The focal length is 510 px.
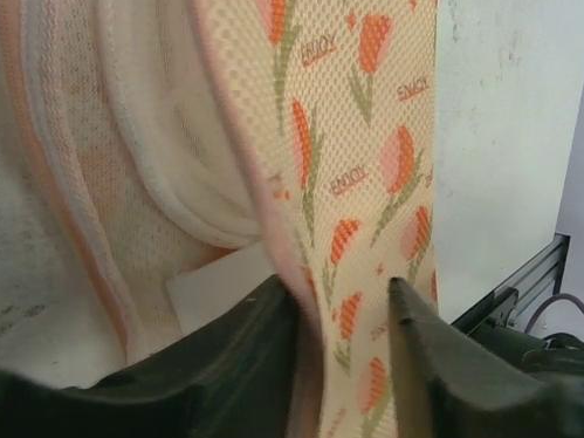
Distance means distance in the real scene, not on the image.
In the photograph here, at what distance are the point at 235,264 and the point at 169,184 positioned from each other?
4.5 centimetres

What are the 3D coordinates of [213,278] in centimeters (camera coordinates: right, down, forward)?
(-2.8, 2.2, 19.4)

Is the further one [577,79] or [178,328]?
[577,79]

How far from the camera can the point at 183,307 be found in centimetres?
18.8

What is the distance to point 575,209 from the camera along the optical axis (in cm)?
64.0

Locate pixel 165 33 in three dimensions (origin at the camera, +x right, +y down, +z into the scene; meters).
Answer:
(-0.037, -0.056, 0.159)

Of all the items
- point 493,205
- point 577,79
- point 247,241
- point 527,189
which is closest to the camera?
point 247,241

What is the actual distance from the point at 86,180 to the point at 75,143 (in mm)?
11

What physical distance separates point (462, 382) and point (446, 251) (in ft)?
1.014

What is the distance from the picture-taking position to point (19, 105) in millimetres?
140

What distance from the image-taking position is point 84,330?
0.168 metres

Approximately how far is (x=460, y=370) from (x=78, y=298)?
127 millimetres

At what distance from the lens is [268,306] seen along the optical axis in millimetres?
115

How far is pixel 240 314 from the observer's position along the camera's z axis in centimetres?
10.9

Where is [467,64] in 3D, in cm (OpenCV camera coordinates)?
(11.6, -10.2, 32.3)

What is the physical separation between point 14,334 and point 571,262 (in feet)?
2.259

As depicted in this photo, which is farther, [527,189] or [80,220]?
[527,189]

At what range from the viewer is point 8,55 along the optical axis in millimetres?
136

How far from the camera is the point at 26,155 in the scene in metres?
0.144

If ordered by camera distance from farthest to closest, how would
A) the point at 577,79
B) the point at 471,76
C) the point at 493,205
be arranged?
the point at 577,79 → the point at 493,205 → the point at 471,76

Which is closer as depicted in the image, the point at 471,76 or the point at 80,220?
the point at 80,220

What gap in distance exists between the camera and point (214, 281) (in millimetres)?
195

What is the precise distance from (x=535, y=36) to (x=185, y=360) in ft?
1.400
